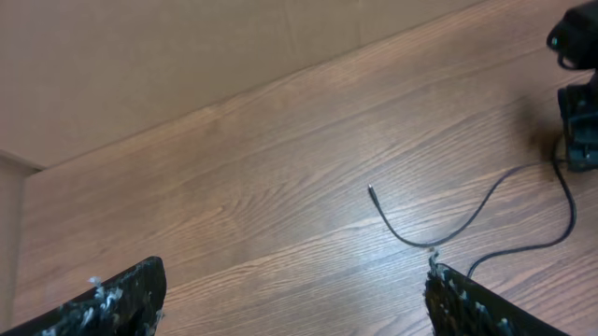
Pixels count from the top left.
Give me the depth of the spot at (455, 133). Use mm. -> 582
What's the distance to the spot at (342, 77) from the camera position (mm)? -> 683
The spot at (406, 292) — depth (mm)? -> 494
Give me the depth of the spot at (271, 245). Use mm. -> 565
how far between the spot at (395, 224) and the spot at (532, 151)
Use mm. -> 280
